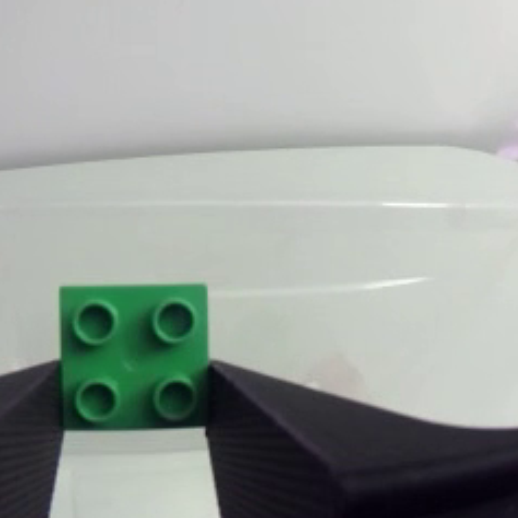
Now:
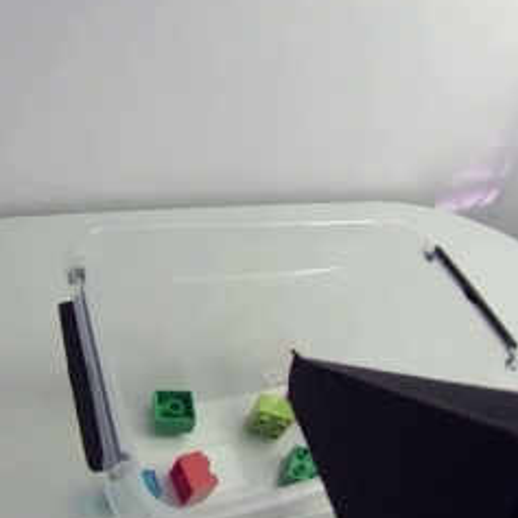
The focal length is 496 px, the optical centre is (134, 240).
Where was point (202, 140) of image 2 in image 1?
[215, 67]
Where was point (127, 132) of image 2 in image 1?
[114, 58]
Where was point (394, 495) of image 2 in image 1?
on the gripper
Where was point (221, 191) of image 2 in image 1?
[244, 132]
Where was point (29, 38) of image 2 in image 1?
out of view
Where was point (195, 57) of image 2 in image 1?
out of view
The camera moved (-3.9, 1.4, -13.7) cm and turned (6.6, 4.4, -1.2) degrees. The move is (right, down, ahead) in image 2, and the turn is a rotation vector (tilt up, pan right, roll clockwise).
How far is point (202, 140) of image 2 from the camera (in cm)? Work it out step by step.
In image 1: (215, 67)
Lens distortion: too large to triangulate
Depth by eye ≈ 60.0 cm
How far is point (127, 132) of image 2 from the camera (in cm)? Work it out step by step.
In image 1: (114, 58)
Lens distortion: too large to triangulate
Depth by eye ≈ 56.4 cm
